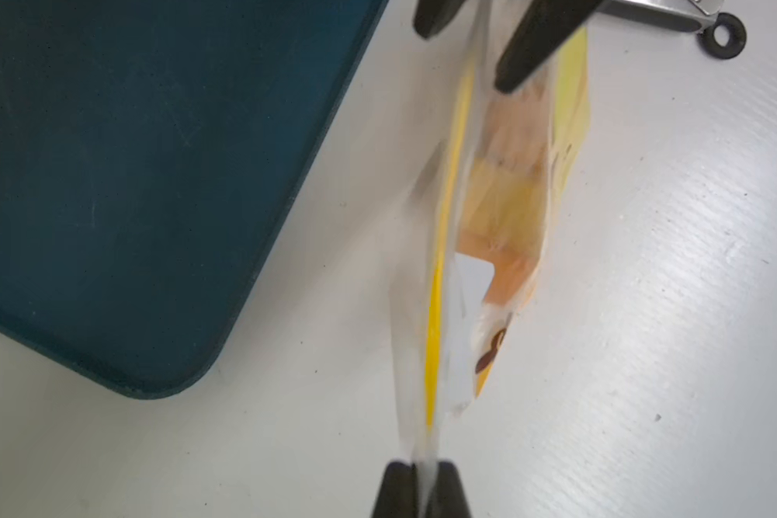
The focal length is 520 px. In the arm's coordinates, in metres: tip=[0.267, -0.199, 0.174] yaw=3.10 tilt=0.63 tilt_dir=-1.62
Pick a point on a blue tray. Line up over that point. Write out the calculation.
Blue tray: at (44, 83)
Where the gripper would land: (420, 361)
Error right in the picture ≈ -0.188 m
Error up in the picture ≈ 0.128 m
Picture right, in the arm's axes = (cos(yaw), sin(yaw)) = (cos(3.10), sin(3.10)) = (-0.999, 0.042)
Picture up, in the arm's axes = (-sin(yaw), cos(yaw)) = (-0.042, -0.999)
Move = error right · picture right + error up · picture up = -0.188 · (-0.999, 0.042) + 0.128 · (-0.042, -0.999) = (0.182, -0.136) m
Goal = tip + move = (0.267, -0.199) + (0.182, -0.136) = (0.449, -0.335) m
Distance to move = √(0.182² + (-0.136)²) = 0.227 m
Lined up already (within 0.02 m)? 0.227 ≥ 0.02, so no
